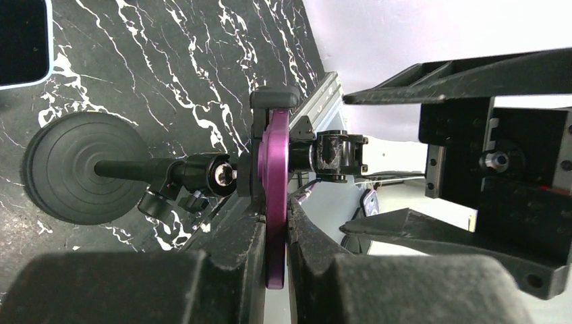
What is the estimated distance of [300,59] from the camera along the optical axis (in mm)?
609

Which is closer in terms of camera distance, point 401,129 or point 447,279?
point 447,279

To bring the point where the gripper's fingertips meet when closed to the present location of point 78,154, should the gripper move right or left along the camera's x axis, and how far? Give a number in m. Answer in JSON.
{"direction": "left", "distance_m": 0.191}

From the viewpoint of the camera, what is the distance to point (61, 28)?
0.271 m

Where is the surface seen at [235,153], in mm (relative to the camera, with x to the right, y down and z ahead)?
(-71, -18, 458)

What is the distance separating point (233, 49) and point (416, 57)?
15.68 inches

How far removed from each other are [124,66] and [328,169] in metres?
0.319

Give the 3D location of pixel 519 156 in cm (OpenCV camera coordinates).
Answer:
(15.1, -0.5, 18.2)

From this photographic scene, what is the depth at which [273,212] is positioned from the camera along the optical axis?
10.5cm

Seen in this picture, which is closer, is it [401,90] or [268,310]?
[401,90]

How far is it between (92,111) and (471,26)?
631mm

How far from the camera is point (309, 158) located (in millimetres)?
518

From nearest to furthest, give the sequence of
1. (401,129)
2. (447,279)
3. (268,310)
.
1. (447,279)
2. (268,310)
3. (401,129)

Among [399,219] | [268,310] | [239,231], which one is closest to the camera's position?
[239,231]

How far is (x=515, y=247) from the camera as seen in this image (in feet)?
0.583

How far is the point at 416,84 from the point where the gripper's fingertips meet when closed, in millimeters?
112

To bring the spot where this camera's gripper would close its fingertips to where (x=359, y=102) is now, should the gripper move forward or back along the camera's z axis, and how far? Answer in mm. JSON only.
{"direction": "forward", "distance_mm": 30}

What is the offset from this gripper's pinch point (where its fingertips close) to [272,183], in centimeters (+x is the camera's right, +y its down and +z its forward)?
(0.0, -1.1, -4.5)

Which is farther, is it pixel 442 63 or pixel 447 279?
pixel 442 63

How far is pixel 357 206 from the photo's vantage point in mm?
878

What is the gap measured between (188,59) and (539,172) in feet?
1.247

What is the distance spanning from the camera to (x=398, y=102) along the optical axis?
0.566 feet

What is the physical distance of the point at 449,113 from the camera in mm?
205

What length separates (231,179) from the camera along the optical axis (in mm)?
234

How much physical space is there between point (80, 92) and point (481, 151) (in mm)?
348

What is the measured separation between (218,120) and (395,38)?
428 millimetres

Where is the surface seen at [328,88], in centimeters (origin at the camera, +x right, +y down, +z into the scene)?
(11.7, -18.4, 70.7)
